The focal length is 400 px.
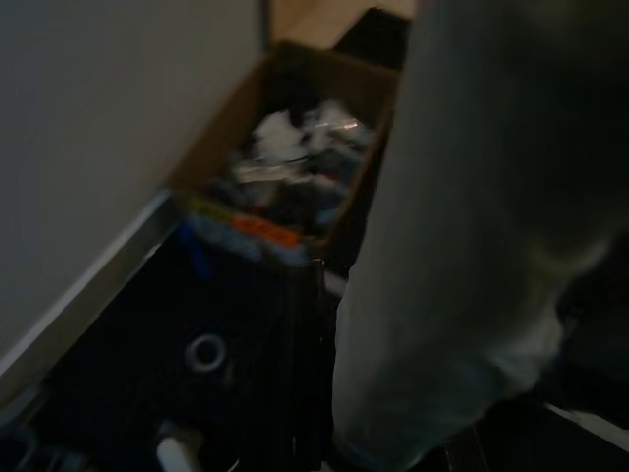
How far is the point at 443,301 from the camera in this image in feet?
0.167

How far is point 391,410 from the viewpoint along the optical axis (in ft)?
0.203

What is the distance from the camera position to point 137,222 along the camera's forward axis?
1.961 ft

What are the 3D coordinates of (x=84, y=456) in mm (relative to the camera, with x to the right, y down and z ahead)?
(-303, 285, 509)

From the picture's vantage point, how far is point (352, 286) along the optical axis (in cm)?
6.4

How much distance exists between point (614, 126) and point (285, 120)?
688 millimetres

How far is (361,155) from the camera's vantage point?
0.704 meters

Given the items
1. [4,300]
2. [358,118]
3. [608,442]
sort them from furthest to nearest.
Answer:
[358,118] → [608,442] → [4,300]

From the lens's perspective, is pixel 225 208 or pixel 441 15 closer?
pixel 441 15

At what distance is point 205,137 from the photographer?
0.617 m

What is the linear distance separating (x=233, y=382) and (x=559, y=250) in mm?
588

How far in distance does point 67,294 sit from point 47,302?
26mm

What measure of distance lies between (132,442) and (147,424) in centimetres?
2.7

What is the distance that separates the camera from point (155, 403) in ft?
1.807

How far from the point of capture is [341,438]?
6.9 cm

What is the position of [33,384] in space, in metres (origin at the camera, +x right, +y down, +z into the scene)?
(-0.386, 0.203, 0.535)

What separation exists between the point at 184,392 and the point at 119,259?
216mm

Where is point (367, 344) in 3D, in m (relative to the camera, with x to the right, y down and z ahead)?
(0.007, 0.017, 0.060)

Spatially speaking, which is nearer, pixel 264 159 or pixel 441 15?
pixel 441 15

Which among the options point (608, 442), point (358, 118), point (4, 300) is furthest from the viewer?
point (358, 118)

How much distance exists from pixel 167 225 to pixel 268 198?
181mm

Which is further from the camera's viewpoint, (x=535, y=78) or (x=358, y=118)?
(x=358, y=118)

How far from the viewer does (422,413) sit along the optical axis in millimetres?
61
